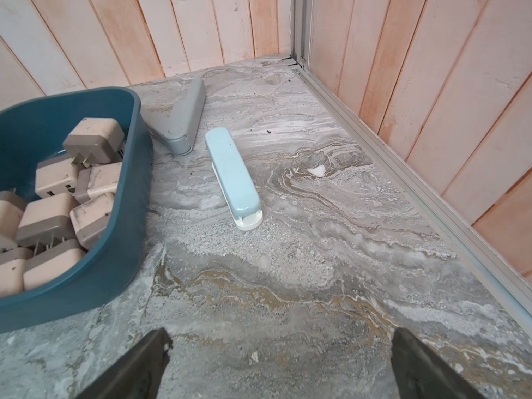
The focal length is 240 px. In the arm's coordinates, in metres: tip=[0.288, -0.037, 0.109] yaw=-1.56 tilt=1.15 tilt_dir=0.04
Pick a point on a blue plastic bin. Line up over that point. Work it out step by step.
Blue plastic bin: at (22, 135)
Where the gripper would land: (293, 376)
Offset right in the image ≈ -0.311 m
Offset up in the image ≈ 0.215 m
Image right, in the arm's axes = (cos(yaw), sin(yaw)) = (cos(-1.56), sin(-1.56)) = (0.011, -1.000)
Image up, in the arm's axes = (-sin(yaw), cos(yaw)) = (1.000, 0.011)
Move = offset right * image right + offset up * image up = -0.311 * (0.011, -1.000) + 0.215 * (1.000, 0.011) = (0.212, 0.313) m
Target = tip + move = (0.288, -0.037) + (0.212, 0.313) = (0.500, 0.276) m
Distance to move = sqrt(0.212^2 + 0.313^2) = 0.378 m
Already lined up (within 0.02 m)? 0.378 >= 0.02, so no
